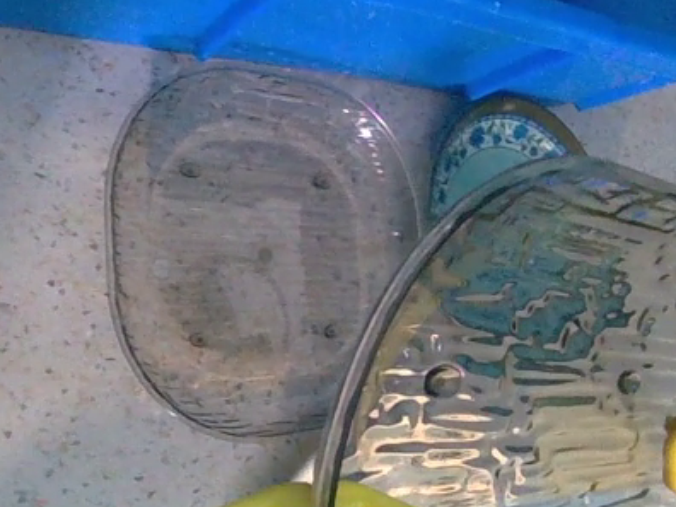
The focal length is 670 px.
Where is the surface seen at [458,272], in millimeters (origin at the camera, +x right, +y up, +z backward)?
(21, -3, -116)

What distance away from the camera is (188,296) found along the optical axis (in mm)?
252

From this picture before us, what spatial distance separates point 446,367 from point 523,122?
0.281 m

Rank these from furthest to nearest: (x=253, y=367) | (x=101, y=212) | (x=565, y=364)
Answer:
1. (x=253, y=367)
2. (x=101, y=212)
3. (x=565, y=364)

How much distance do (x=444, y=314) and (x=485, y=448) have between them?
0.031 meters

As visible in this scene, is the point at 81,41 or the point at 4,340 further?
the point at 81,41

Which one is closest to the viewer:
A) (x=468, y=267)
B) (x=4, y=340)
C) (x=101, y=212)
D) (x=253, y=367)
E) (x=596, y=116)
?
(x=468, y=267)

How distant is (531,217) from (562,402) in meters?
0.044

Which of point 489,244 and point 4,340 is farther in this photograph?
point 4,340

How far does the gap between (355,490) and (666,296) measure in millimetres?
97

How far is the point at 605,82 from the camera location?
346 millimetres

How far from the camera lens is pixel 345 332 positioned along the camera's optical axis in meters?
0.294

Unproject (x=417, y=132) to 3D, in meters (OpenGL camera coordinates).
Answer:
(0.039, 0.060, -0.338)

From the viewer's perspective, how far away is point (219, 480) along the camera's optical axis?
0.818 feet

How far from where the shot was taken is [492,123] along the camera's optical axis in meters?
0.360

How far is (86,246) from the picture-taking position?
23.1 cm

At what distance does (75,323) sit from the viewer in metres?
0.225

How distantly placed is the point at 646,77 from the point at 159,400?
0.904 ft

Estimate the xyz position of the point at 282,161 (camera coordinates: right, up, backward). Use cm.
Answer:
(-2.4, 3.9, -28.6)

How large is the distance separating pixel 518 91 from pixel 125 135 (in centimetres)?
21.8

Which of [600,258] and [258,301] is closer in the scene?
[600,258]

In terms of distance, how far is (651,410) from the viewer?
0.158 meters

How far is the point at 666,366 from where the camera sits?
0.514ft
